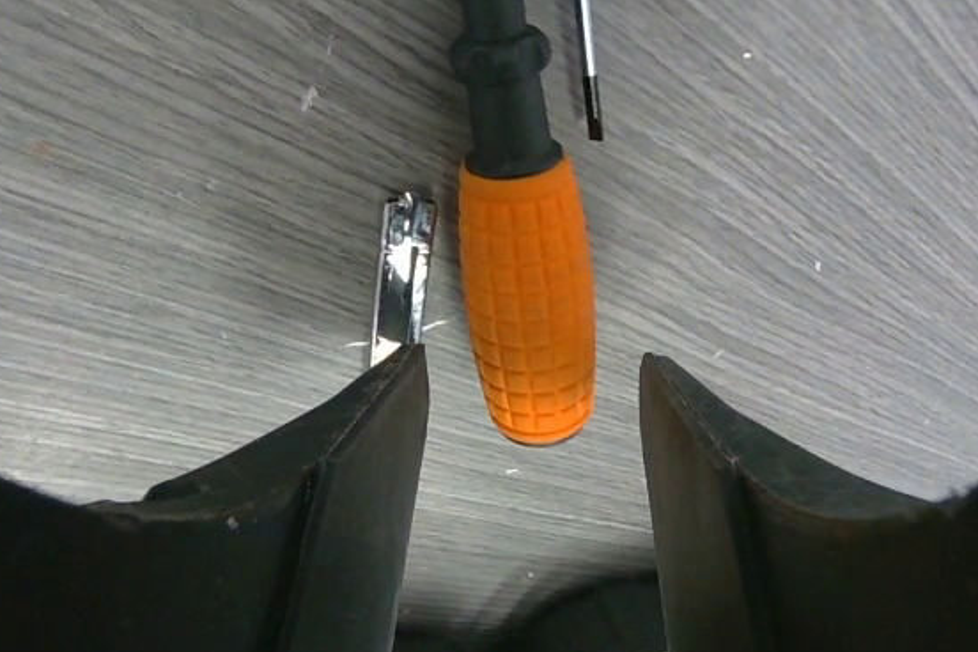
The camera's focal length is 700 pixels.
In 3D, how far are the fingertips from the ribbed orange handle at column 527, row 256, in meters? 0.031 meters.
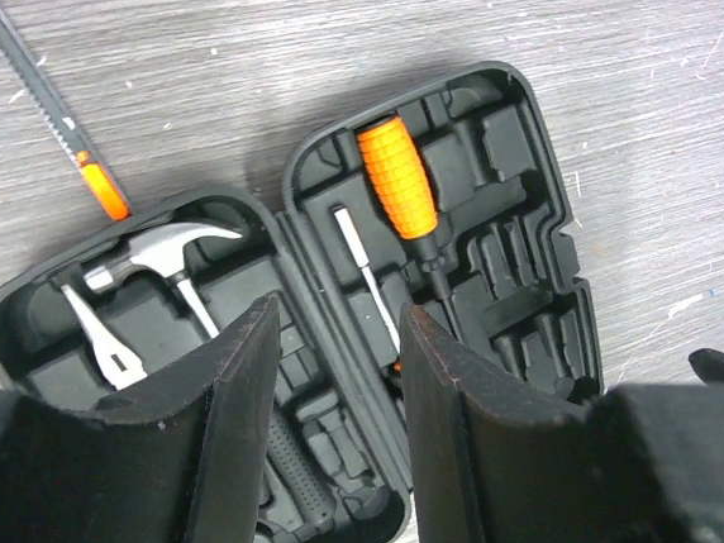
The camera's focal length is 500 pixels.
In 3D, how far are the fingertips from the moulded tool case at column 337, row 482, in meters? 0.202 meters.
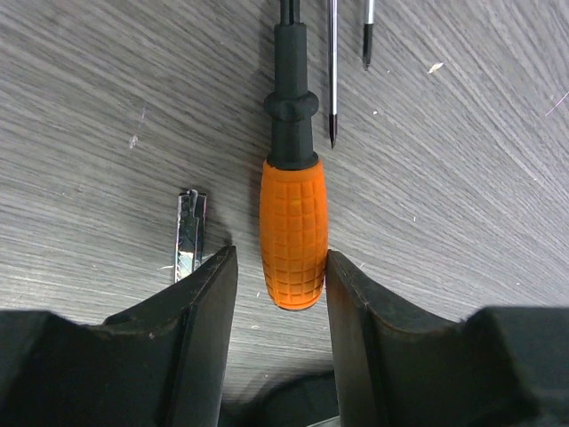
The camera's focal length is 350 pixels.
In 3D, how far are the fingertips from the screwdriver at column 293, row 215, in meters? 0.033 meters.
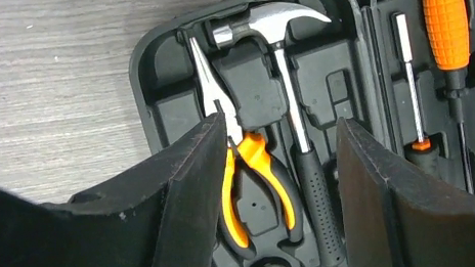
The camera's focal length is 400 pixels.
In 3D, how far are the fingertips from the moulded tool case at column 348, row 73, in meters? 0.126 meters.
